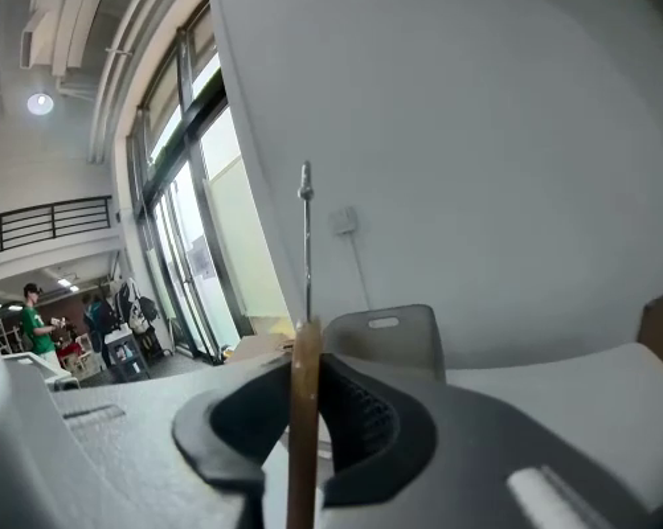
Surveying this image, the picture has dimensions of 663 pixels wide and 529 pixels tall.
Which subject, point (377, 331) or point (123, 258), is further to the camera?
point (123, 258)

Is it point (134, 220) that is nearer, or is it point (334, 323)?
point (334, 323)

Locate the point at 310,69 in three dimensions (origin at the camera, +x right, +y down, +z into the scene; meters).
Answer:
(-0.063, -0.781, 0.593)

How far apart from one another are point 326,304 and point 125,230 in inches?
165.54

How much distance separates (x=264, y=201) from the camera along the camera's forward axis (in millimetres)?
822

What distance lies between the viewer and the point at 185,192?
1702 millimetres

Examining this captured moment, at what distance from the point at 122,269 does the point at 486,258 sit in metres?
4.66

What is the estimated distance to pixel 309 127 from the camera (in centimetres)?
66.8

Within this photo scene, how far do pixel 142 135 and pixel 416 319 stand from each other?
4502 millimetres

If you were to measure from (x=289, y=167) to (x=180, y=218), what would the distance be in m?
1.92

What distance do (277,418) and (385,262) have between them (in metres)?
0.64

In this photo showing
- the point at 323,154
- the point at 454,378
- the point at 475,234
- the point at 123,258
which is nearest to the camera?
the point at 454,378

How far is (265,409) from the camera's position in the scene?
0.259ft

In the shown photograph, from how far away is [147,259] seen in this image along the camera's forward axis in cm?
285.0

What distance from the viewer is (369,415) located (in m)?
0.07

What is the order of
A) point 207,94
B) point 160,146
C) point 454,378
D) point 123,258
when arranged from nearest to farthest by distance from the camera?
1. point 454,378
2. point 207,94
3. point 160,146
4. point 123,258

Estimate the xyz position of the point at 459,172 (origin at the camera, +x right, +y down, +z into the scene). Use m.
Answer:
(0.388, -0.267, 0.515)

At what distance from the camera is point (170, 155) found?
156.9 cm

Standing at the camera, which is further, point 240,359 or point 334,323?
point 240,359

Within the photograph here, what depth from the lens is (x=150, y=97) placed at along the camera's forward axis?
196.4 centimetres

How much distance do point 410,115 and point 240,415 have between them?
75.7cm

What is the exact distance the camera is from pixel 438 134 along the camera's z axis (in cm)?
50.7

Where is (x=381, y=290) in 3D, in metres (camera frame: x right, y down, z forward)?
(0.182, 0.094, 0.716)
